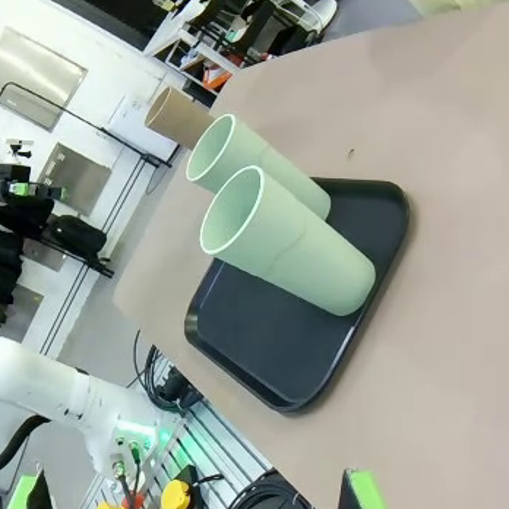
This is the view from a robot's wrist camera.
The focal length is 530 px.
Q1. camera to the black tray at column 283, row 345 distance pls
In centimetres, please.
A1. 57.8 centimetres

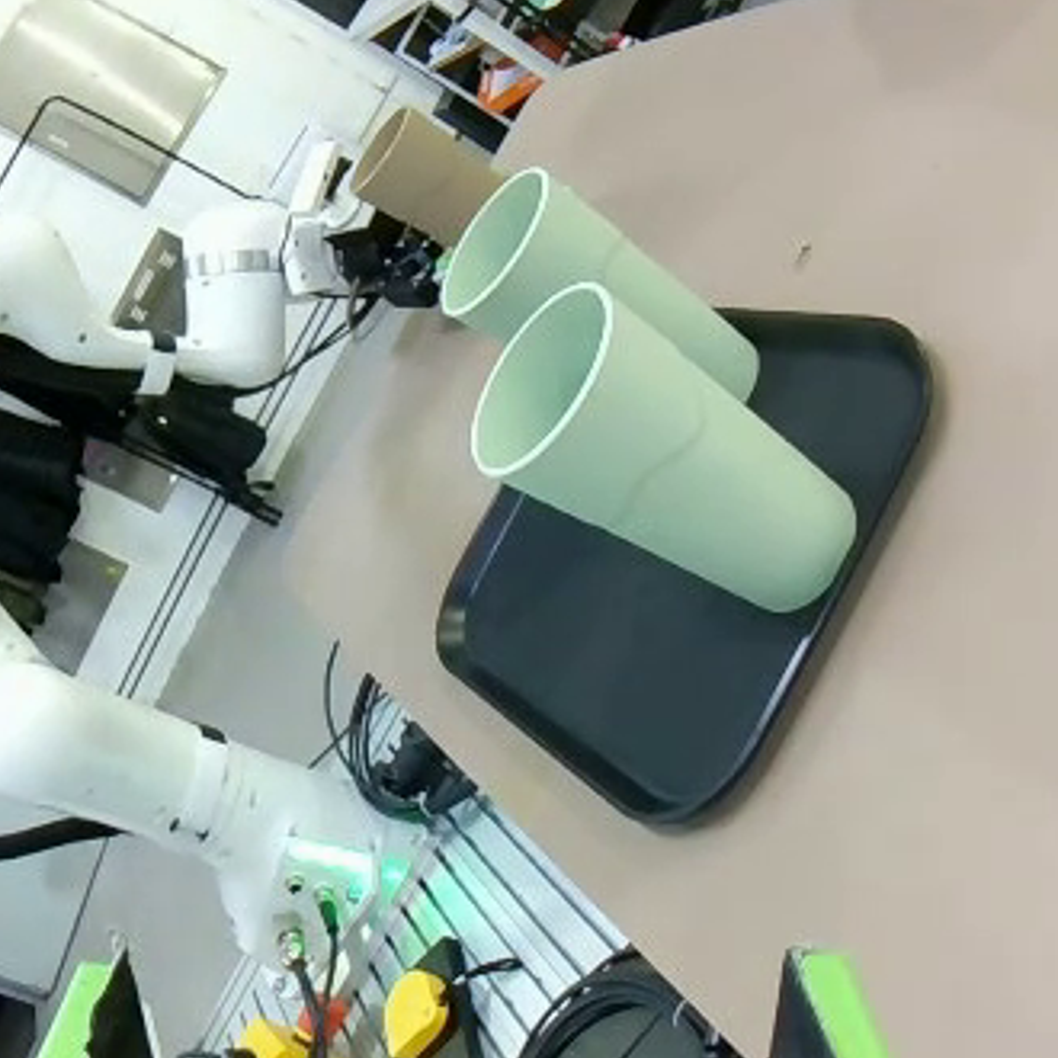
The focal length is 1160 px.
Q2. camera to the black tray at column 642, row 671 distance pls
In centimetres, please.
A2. 58.7 centimetres

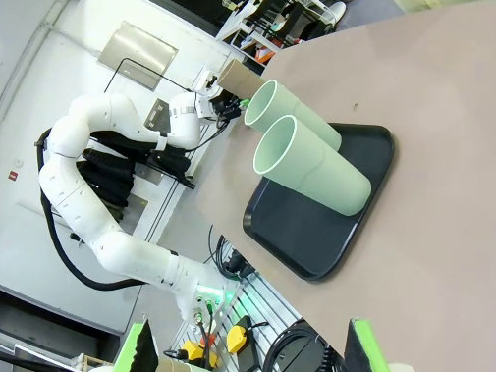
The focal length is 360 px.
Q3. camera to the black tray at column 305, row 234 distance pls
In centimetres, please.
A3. 58.7 centimetres

